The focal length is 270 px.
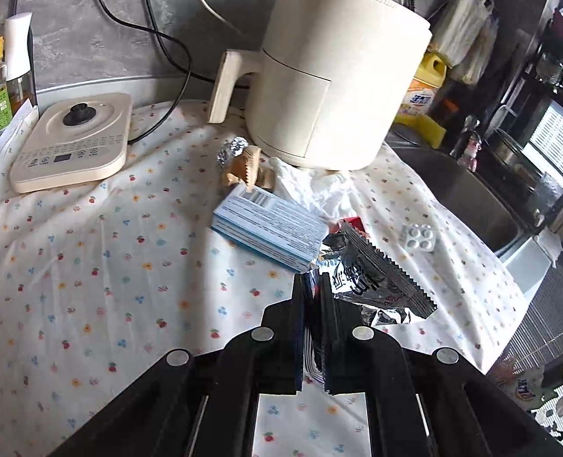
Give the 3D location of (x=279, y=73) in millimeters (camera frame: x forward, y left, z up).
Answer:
(289, 6, 183)

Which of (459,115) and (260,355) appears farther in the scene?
(459,115)

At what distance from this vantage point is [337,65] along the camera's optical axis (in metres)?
0.260

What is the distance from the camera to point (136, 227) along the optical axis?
0.245 m

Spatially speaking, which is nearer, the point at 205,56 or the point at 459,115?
the point at 205,56

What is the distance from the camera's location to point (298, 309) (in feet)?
0.292

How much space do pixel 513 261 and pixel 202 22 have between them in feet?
2.281

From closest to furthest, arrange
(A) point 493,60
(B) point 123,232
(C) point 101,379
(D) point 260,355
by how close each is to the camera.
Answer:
(D) point 260,355 → (C) point 101,379 → (B) point 123,232 → (A) point 493,60

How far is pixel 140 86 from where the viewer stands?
0.388 m

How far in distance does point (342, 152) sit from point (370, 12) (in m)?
0.193

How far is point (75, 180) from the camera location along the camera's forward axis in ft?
0.784

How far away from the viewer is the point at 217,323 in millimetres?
196

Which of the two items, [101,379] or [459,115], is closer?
[101,379]

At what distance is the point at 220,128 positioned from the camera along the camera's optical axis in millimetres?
392

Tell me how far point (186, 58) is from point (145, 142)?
0.189m

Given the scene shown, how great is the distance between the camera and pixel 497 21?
409mm

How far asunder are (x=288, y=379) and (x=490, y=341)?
0.306 meters

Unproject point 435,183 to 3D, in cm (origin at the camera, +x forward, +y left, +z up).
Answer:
(64.1, -41.0, 11.7)

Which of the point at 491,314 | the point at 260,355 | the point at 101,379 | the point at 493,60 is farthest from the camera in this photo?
the point at 493,60

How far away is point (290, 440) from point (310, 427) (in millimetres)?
18

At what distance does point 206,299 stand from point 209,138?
249mm

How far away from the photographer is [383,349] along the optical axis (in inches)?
2.54

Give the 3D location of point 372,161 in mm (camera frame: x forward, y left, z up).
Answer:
(430, -151, 112)
